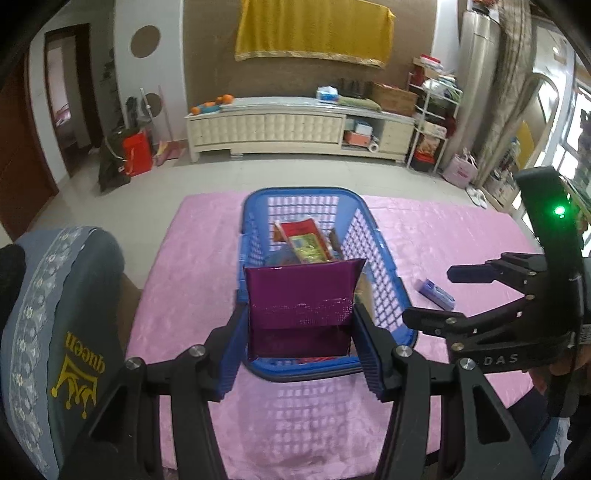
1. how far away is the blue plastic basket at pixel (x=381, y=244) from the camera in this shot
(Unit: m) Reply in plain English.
The distance between the lens and the blue plastic basket at pixel (x=381, y=244) is 0.268 m.
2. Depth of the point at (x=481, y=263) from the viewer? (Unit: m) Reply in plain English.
The range from the camera to the point at (x=481, y=263) is 0.426 m.
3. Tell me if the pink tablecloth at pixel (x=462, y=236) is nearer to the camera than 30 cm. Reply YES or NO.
NO
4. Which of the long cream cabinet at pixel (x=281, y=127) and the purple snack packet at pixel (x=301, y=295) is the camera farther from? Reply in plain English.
For the long cream cabinet at pixel (x=281, y=127) versus the purple snack packet at pixel (x=301, y=295), the deeper object is the long cream cabinet.
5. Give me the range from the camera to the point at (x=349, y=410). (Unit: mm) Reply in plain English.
From the lens, the point at (x=349, y=410) is about 235 mm away.
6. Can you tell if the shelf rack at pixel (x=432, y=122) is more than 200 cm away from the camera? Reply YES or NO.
NO
